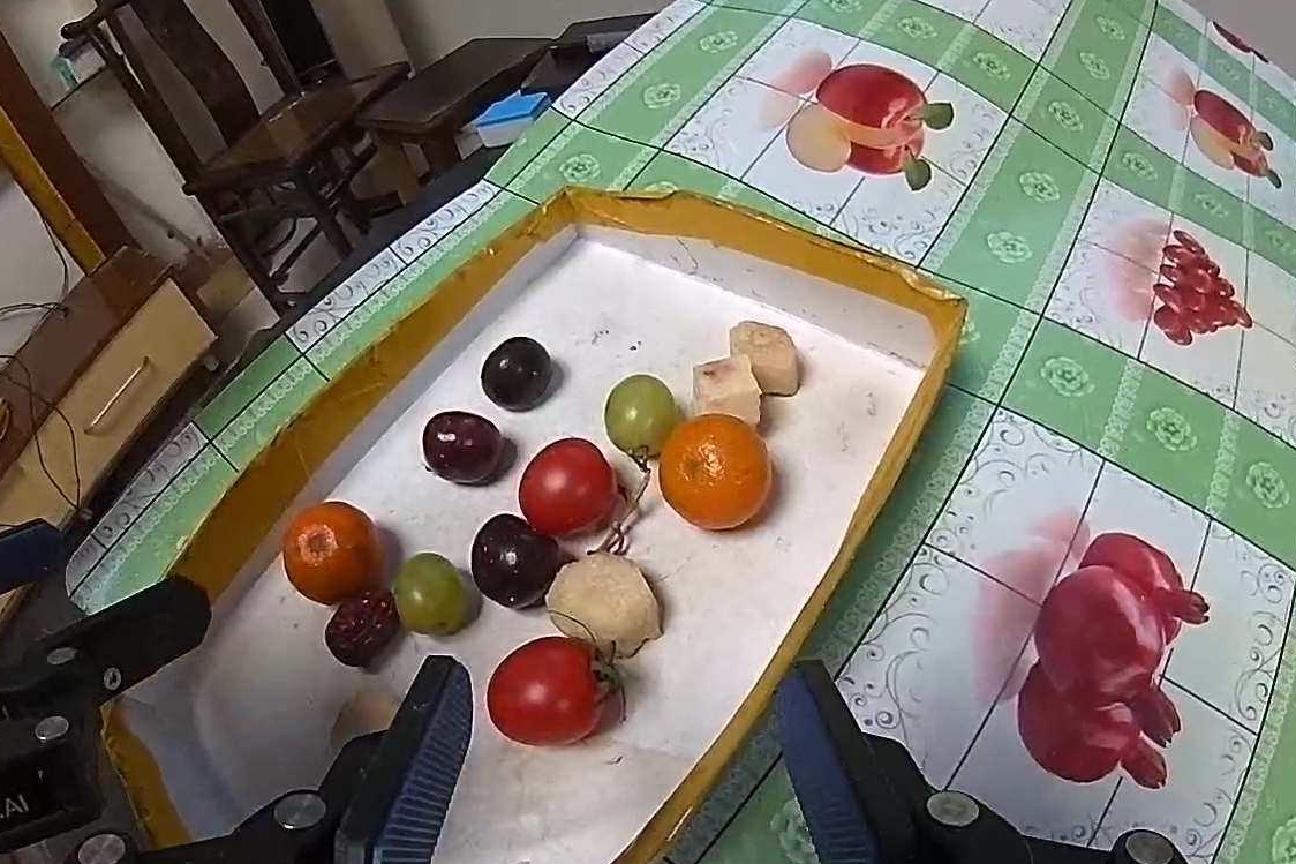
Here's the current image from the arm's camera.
Which vertical direction in the image is the cherry tomato at (552, 692) from the dark cherry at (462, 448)? Answer up or down.

down

With the cherry tomato at (552, 692) as the reference, is the dark fruit at (520, 369) down or up on screen?

up

When the tray at (623, 286) is moved over to the cherry tomato at (552, 692), does it end up farther from the camera or closer to it?

closer

